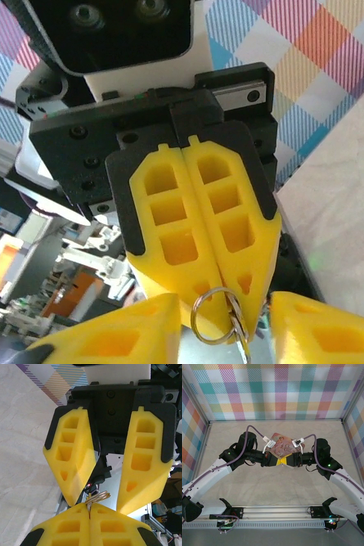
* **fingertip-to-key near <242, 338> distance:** 1 centimetre
